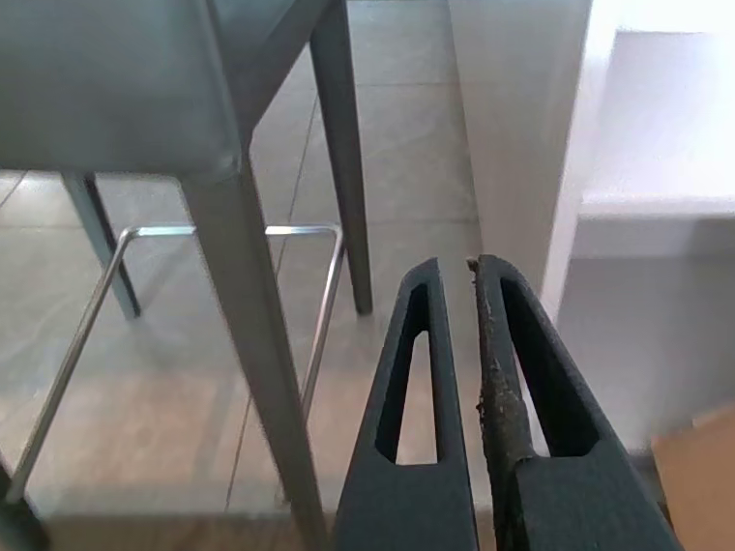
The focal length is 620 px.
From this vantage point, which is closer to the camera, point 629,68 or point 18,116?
point 18,116

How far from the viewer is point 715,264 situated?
34.20 inches

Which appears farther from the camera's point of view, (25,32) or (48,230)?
(48,230)

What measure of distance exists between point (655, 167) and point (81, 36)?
395 millimetres

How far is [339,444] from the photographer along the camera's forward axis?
834 mm

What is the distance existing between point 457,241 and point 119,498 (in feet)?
2.217

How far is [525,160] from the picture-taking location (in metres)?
0.574

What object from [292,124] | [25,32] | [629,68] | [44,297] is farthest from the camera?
[292,124]

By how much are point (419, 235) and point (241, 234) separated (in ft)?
2.490

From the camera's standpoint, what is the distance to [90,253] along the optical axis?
3.875 feet

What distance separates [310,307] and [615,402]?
0.513m

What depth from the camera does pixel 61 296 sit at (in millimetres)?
1097

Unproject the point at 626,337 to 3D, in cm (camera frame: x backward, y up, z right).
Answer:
(-77.8, -8.1, 33.4)

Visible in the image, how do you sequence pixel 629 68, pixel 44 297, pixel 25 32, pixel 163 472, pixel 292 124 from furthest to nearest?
pixel 292 124, pixel 44 297, pixel 163 472, pixel 629 68, pixel 25 32

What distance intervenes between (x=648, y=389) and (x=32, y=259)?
3.489 ft

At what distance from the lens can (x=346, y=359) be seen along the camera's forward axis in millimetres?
943

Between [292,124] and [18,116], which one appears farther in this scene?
[292,124]

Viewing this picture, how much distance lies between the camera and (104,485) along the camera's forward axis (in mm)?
816

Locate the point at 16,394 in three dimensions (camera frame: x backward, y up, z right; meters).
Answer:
(-0.941, -0.175, -0.510)

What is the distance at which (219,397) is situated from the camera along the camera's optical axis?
2.983 feet

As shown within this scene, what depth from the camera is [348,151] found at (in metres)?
0.802

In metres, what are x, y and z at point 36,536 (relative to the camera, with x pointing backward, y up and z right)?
(-0.735, -0.302, -0.381)

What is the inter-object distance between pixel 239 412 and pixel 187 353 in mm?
153
